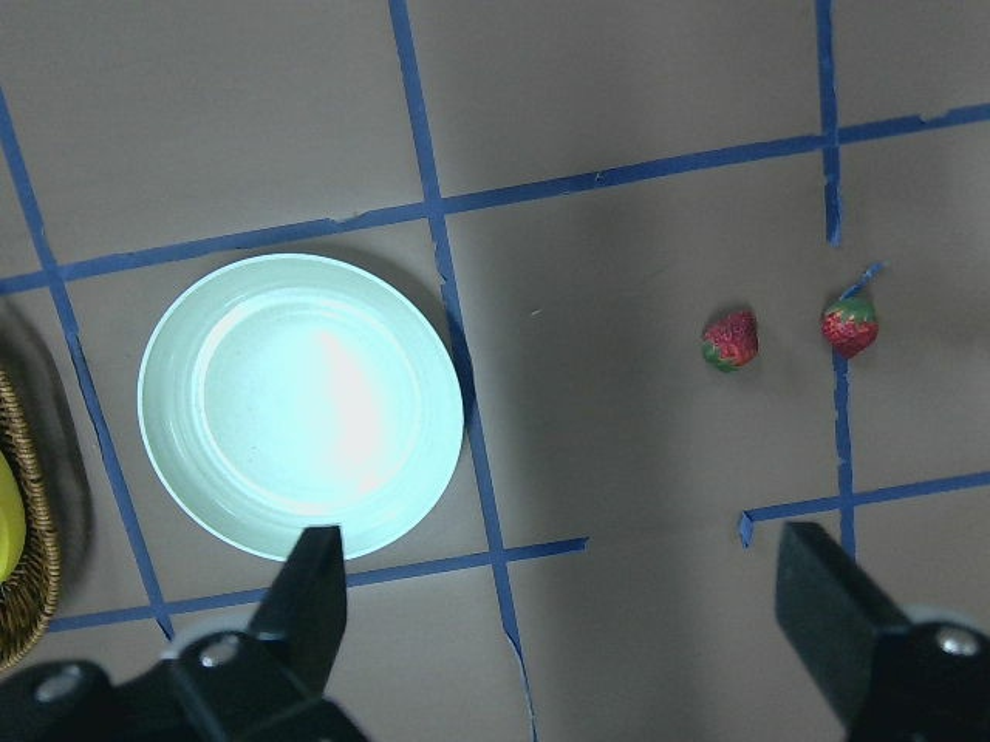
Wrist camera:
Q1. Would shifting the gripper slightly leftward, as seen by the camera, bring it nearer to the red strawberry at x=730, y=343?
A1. no

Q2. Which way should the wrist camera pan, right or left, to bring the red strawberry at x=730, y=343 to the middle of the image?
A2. right

